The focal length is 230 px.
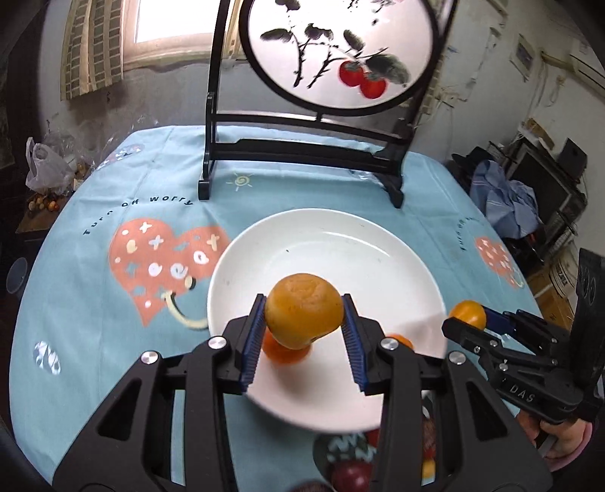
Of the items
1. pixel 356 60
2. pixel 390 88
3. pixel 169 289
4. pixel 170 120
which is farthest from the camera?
pixel 170 120

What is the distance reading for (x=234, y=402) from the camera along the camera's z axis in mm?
159

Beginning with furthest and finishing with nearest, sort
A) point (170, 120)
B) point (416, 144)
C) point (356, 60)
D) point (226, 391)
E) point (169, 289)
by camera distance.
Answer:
point (416, 144)
point (170, 120)
point (356, 60)
point (169, 289)
point (226, 391)

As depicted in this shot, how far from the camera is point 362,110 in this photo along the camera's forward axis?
0.322 meters

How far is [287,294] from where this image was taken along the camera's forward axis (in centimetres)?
10.5

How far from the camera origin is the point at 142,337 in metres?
0.171

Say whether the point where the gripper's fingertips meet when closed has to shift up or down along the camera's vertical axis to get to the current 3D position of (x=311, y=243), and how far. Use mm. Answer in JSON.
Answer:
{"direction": "up", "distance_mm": 30}

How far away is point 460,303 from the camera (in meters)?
0.163

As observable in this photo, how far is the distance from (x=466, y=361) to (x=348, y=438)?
168 millimetres

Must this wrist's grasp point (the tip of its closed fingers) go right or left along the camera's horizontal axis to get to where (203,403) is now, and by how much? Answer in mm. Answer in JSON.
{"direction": "left", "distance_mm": 26}

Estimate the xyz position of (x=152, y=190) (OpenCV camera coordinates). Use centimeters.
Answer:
(-23.5, -7.7, 30.3)

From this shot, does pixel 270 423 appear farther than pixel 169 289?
No

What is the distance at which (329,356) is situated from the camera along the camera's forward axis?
0.204m

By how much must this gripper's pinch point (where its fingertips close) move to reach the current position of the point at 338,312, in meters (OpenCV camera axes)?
(0.017, 0.000, -0.024)

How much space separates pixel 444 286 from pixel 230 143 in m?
0.405

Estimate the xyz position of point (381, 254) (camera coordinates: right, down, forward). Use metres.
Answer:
(0.106, 0.019, 0.299)

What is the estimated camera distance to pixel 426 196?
455 millimetres

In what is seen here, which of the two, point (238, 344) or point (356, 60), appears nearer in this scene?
point (238, 344)

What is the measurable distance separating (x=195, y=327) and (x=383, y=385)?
0.191 meters

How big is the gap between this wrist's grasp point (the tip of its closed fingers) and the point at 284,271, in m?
0.131

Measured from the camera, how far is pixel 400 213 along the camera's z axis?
40.4 cm

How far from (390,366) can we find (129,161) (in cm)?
49.6

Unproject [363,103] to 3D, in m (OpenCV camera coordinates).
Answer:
(0.097, -0.216, 0.314)

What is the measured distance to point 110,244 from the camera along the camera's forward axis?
0.211m

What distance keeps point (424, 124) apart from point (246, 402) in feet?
4.188

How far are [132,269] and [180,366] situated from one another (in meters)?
0.203
